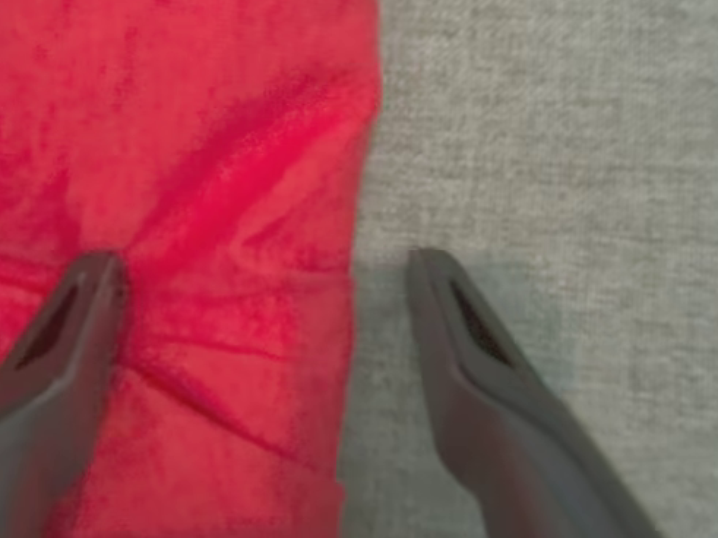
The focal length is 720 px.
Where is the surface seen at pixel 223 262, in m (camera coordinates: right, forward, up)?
(-0.019, 0.098, 0.001)

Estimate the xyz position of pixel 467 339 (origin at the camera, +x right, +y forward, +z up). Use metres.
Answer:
(0.012, 0.090, -0.008)

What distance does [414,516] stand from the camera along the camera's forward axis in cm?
10.2

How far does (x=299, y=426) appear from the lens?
0.098 m

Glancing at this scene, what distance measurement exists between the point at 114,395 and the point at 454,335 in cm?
4.5

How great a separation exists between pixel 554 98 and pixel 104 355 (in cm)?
7.0

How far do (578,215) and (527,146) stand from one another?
0.038ft

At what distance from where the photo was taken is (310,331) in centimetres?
9.8

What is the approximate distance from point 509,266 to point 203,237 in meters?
0.042

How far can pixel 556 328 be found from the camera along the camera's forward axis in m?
0.103

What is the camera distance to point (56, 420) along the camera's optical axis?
3.08 inches

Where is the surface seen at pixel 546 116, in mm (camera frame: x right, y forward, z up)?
(25, 104, 21)

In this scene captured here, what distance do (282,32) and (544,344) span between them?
55 millimetres

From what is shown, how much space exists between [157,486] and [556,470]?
50mm

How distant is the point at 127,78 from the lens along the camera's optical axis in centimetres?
9.9

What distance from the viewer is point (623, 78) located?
0.105 meters

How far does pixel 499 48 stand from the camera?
0.105 meters

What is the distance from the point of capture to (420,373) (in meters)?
0.098
